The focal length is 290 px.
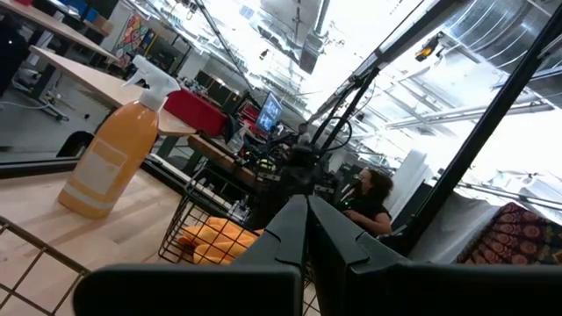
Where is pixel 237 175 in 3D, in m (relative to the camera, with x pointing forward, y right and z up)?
(1.926, -0.309, -0.099)

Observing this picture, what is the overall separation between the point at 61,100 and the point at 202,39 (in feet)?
8.01

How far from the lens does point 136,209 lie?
567mm

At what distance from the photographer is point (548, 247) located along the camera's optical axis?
2064 mm

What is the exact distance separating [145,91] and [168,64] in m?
4.91

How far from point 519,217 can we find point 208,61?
4822mm

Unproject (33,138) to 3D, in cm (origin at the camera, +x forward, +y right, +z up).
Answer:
(257.4, -228.5, 20.4)

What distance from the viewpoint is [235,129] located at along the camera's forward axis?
8.371 feet

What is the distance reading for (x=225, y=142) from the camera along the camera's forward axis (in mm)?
2440

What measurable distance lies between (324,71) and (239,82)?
4.974 ft

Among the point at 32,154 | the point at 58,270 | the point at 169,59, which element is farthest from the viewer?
the point at 169,59

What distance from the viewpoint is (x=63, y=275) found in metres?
0.32

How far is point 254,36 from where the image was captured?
5.00 metres

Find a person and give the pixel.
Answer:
[372, 197]

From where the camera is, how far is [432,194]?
76.6 cm

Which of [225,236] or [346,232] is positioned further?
[225,236]

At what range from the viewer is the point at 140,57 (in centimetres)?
43.5

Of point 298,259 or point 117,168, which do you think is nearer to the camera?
point 298,259
